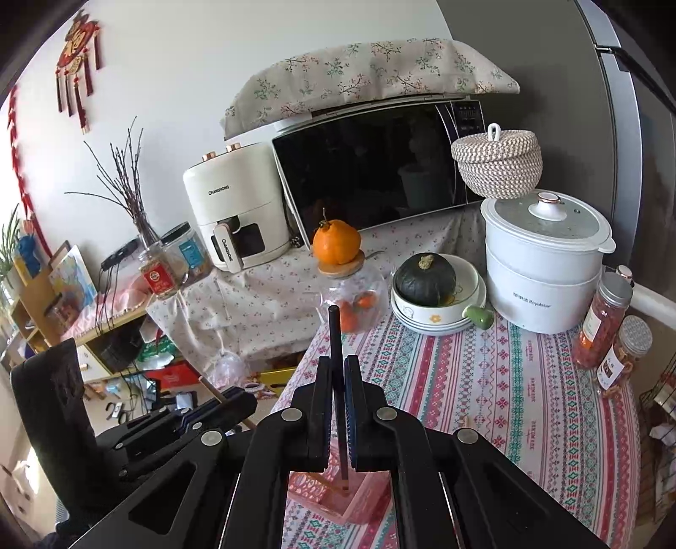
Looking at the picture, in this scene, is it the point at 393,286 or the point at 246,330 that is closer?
the point at 393,286

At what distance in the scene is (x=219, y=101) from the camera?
566 millimetres

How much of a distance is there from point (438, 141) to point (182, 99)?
2.533 feet

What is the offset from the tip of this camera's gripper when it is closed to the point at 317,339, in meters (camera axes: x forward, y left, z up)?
(0.360, 0.044, -0.044)

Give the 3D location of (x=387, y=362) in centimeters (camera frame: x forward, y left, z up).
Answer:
(40.5, -7.6, -10.5)

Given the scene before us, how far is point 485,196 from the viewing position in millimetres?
380

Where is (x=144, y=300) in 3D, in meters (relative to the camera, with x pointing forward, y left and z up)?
(0.684, 0.643, -0.009)

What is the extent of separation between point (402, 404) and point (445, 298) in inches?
6.84

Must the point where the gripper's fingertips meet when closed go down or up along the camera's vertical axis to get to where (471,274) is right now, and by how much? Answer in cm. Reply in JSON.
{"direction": "up", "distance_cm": 7.5}

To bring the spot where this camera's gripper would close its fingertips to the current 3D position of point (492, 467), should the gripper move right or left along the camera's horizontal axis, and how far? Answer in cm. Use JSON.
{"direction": "right", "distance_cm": 4.2}

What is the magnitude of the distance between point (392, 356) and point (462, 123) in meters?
0.479

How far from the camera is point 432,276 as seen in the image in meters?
0.385

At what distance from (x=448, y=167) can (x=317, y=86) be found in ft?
1.028

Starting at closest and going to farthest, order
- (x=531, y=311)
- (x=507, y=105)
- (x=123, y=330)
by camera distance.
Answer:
1. (x=531, y=311)
2. (x=507, y=105)
3. (x=123, y=330)

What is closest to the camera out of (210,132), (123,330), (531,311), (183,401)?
(531,311)

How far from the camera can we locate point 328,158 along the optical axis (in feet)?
1.454

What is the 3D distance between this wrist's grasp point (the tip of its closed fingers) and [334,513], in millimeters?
159

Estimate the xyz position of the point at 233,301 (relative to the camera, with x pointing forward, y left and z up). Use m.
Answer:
(0.630, 0.274, -0.010)

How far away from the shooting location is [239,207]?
1.741ft

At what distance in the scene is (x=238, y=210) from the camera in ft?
1.751

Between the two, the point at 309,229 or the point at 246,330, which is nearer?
the point at 309,229

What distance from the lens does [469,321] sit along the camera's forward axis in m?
0.378

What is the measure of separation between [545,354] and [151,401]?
117.2cm

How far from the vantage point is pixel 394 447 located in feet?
0.215

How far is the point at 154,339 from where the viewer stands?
742 millimetres

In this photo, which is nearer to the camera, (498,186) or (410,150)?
(498,186)

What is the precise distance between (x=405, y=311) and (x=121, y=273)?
1019mm
